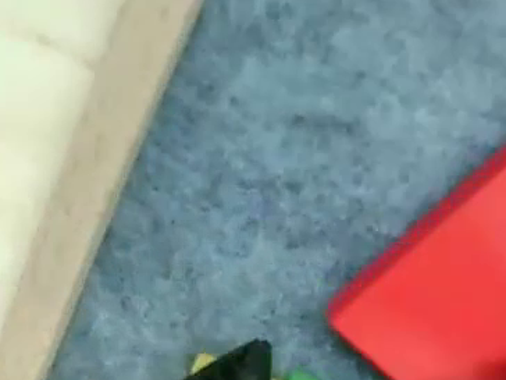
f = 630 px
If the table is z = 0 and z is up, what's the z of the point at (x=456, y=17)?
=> 0.0 cm
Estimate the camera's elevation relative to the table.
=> 10.9 cm
